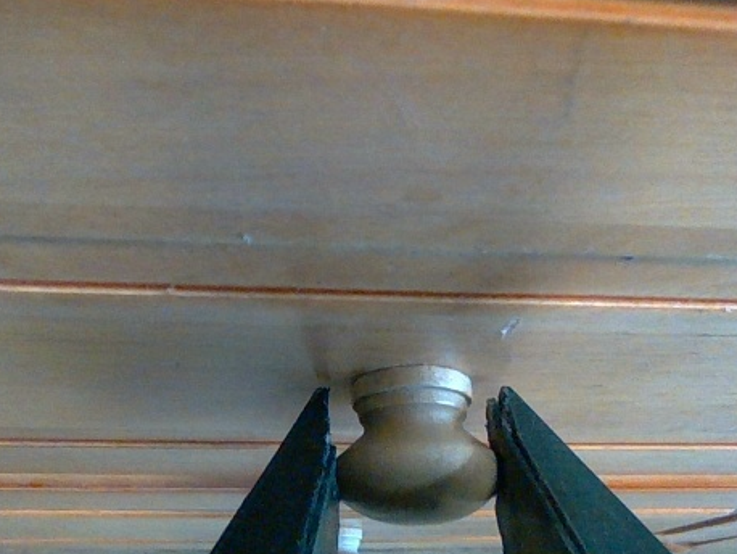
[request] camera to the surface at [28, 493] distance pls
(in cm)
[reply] 15.6 centimeters
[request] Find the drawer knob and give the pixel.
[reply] [417, 450]
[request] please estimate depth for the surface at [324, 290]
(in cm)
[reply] 6.7 centimeters
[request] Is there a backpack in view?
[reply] No
